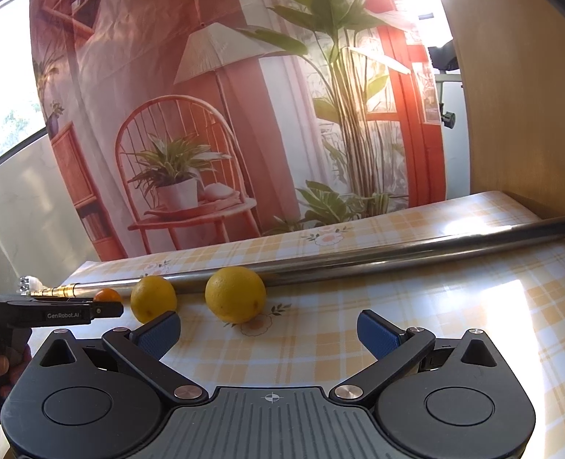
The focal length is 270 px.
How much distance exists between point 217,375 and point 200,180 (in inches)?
23.36

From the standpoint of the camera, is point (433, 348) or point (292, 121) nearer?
point (433, 348)

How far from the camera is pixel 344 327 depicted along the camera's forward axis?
217 mm

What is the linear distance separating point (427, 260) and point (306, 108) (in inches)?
18.10

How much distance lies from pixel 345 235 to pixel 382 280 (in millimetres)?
116

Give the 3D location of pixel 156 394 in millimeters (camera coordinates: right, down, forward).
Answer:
(-29, 38, 50)

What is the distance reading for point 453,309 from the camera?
0.194 m

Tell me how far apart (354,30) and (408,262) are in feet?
1.690

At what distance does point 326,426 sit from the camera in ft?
0.145

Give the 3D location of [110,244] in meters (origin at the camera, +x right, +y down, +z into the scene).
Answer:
(-0.636, 0.045, 0.872)

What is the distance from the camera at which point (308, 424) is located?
46mm

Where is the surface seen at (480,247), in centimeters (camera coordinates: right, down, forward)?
(20.7, 1.5, 23.0)

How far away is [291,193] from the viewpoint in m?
0.690

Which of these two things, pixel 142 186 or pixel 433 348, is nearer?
pixel 433 348

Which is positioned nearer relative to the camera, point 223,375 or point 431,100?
point 223,375

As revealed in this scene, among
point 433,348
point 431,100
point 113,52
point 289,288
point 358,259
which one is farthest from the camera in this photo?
point 113,52

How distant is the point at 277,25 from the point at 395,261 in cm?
55.9

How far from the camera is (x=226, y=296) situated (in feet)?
0.761

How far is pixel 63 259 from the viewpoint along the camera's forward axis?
101.4cm

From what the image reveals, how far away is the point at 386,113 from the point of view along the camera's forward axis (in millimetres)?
540

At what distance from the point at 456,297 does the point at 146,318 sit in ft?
1.006

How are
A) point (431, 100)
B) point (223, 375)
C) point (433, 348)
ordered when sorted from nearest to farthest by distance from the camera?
point (433, 348)
point (223, 375)
point (431, 100)

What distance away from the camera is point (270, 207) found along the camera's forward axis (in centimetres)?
72.1
